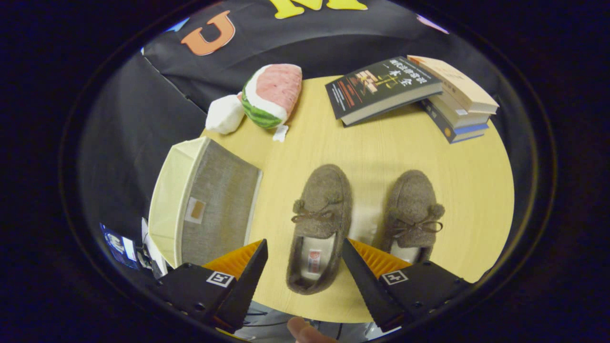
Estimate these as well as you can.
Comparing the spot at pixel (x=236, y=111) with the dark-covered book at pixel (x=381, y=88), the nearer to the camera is the dark-covered book at pixel (x=381, y=88).
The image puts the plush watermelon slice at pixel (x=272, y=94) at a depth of 31.2 centimetres.
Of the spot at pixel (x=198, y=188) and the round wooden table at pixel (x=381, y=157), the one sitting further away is the round wooden table at pixel (x=381, y=157).
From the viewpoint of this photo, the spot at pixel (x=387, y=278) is 5.9 centimetres away.
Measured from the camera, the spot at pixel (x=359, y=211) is 24.5 centimetres away.
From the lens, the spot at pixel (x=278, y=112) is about 31.9 centimetres away.
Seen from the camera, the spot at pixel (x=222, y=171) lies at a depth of 24.0 centimetres.
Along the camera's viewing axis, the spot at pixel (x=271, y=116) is 31.7 centimetres out.
